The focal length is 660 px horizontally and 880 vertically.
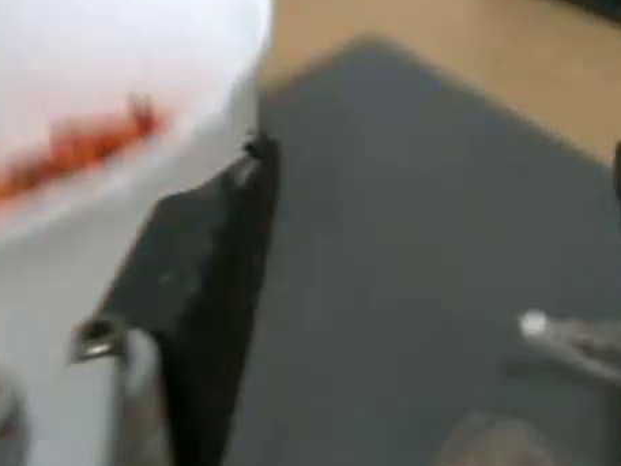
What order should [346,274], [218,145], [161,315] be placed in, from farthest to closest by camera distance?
[346,274], [218,145], [161,315]

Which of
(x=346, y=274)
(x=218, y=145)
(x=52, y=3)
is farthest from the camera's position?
(x=52, y=3)

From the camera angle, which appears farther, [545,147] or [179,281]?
[545,147]

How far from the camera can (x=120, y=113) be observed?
15.51 inches

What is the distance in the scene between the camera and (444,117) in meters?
0.392

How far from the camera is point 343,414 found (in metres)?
0.264

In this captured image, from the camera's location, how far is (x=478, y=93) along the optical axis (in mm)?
409

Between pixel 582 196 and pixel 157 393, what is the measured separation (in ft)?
0.957

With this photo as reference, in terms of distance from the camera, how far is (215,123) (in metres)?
0.241

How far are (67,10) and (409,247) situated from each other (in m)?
0.217

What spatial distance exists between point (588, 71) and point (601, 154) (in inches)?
3.21

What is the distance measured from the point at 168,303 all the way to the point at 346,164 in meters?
0.285

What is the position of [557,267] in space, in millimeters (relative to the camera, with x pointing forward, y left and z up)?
(297, -115, -12)

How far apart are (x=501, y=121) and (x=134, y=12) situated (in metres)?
0.215

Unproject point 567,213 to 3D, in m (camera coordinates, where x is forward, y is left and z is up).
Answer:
(0.322, -0.130, 0.007)

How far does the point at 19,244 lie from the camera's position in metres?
0.208

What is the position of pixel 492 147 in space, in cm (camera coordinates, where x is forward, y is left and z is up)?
(36.5, -10.3, 3.6)

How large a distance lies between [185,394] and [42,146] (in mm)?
333

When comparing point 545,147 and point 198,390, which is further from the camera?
point 545,147

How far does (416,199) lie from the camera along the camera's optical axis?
344 mm

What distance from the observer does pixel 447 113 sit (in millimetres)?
394

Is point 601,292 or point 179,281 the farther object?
point 601,292

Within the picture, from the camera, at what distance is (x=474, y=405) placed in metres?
0.257
